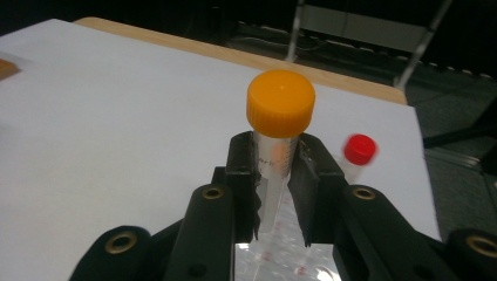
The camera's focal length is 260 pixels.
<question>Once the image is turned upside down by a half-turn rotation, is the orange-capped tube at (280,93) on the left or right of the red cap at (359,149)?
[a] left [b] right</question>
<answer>[b] right</answer>
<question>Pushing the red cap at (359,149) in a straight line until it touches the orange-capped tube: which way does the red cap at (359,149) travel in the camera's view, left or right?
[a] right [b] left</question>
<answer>[b] left</answer>
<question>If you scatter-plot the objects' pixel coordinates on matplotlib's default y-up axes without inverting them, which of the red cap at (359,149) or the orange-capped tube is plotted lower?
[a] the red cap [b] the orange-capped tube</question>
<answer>[b] the orange-capped tube</answer>
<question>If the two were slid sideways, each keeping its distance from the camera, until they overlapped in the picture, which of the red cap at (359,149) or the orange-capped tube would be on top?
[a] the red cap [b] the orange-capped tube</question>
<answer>[b] the orange-capped tube</answer>
